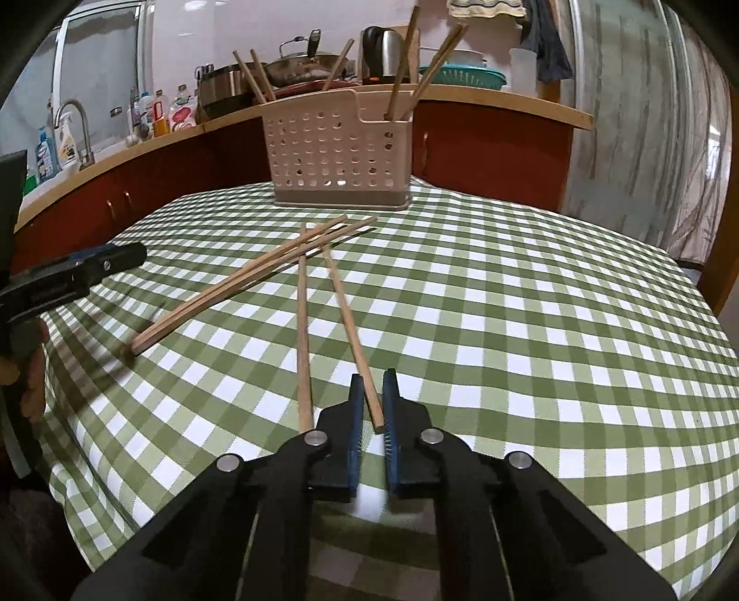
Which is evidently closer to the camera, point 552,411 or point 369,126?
point 552,411

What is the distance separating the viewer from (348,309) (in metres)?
0.177

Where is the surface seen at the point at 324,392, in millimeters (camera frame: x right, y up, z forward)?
(-22, -44, 130)

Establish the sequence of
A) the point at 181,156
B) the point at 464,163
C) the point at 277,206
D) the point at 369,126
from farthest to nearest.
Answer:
the point at 181,156 → the point at 464,163 → the point at 277,206 → the point at 369,126

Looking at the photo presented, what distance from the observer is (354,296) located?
192 mm

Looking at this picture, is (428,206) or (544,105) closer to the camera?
(428,206)

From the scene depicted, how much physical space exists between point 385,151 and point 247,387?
26.7 cm

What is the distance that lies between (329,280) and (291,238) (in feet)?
0.308

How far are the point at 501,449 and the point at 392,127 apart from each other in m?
0.297

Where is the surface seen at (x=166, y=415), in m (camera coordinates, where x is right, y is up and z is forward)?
(-0.110, -0.061, 0.115)

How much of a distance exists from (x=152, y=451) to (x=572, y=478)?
0.199 m

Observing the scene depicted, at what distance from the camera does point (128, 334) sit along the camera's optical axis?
16.8cm

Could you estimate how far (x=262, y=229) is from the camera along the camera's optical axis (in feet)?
0.981

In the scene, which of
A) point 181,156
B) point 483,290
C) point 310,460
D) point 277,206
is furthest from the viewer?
point 181,156

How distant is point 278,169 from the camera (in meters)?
0.331

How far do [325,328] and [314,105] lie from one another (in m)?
0.255

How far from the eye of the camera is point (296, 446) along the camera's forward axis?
0.074 metres

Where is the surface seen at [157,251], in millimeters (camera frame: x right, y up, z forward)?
(-275, 67, 291)

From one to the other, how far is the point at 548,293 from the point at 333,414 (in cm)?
18.2

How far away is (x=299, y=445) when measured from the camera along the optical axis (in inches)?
2.92

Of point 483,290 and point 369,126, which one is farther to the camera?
point 369,126

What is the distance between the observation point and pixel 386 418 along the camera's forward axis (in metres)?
0.093

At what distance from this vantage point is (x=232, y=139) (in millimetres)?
738
